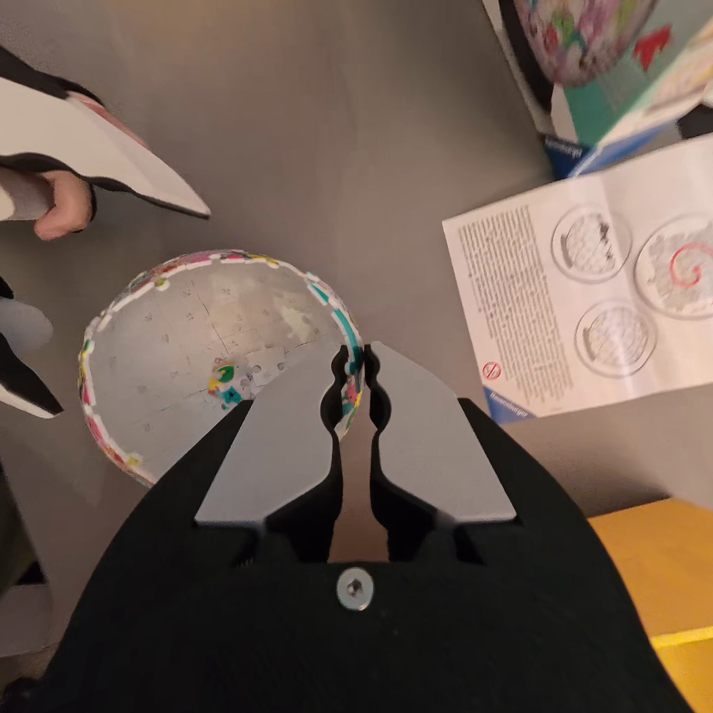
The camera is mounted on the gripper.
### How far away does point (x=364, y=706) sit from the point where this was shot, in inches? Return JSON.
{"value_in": 1.5}

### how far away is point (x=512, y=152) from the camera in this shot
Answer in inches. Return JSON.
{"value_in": 8.7}

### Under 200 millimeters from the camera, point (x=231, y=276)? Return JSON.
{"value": true}

